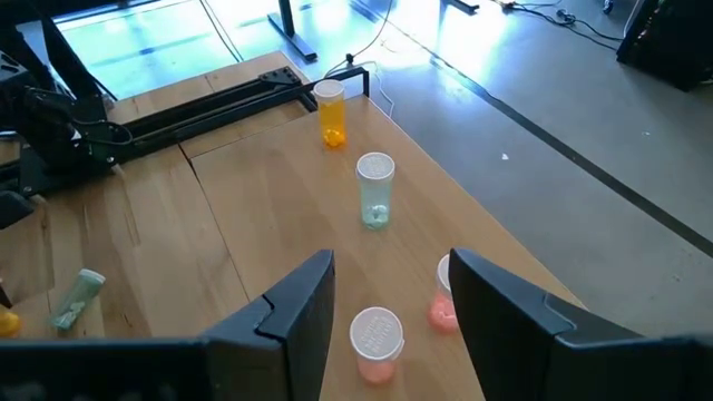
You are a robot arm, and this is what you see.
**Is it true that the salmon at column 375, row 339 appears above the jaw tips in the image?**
no

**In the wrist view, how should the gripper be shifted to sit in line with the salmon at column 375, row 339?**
0.5 cm to the left, 6.8 cm down

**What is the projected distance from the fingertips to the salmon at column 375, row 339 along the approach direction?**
approx. 4.4 cm

